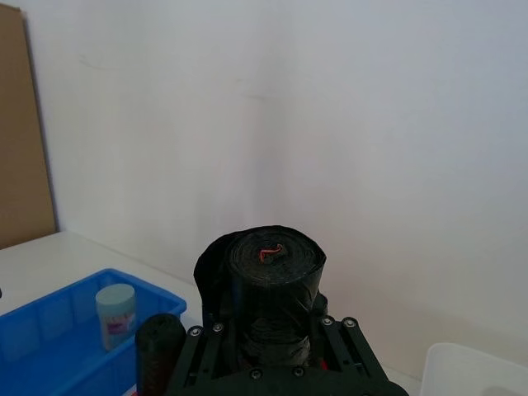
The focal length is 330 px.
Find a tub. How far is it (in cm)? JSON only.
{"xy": [116, 313], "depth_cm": 42.6}
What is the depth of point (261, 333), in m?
0.140
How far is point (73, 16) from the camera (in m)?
0.601
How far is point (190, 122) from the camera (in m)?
0.526
